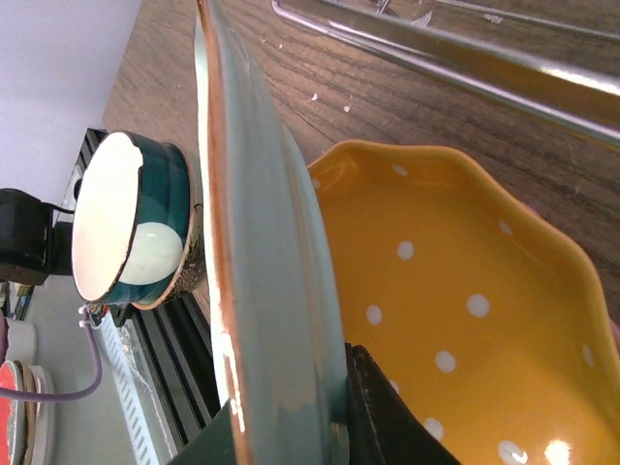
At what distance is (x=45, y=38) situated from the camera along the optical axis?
56.2 centimetres

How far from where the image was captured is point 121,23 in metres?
0.602

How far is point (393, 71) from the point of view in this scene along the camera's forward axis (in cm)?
21.5

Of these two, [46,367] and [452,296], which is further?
[46,367]

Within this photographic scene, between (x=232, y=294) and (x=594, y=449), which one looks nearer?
(x=232, y=294)

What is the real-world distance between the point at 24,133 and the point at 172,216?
0.572m

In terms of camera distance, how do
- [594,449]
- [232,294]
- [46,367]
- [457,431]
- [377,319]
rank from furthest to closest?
[46,367] > [377,319] > [457,431] > [594,449] > [232,294]

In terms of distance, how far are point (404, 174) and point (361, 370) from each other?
0.313 ft

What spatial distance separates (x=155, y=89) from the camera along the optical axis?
46.1 cm

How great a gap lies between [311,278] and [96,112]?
0.720 m

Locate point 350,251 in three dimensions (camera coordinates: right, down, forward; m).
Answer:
(0.019, 0.009, 0.171)

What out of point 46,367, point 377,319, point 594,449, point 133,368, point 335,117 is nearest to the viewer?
point 594,449

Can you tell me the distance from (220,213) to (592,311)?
11.7 cm

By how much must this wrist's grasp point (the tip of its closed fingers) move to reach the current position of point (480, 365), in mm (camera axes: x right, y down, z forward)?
(62, 15, 44)

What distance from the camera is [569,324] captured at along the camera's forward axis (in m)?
0.123

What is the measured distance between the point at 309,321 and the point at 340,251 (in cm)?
10.1

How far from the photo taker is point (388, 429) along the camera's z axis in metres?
0.058

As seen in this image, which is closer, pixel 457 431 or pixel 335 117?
pixel 457 431

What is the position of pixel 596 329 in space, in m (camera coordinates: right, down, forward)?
(0.087, 0.029, 0.113)

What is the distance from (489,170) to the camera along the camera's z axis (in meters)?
0.170

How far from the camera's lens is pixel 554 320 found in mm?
126

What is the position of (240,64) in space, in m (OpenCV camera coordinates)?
(-0.014, -0.035, 0.079)

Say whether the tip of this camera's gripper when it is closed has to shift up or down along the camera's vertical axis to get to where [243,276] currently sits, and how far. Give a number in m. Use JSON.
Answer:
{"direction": "up", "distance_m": 0.027}

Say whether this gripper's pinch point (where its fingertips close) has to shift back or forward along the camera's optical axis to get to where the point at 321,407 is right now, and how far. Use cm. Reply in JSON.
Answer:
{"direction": "back", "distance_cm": 2.5}

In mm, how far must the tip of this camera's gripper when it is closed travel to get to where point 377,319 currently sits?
74

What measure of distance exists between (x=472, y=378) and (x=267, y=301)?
0.359 ft

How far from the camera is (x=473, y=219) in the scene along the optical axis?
0.143 meters
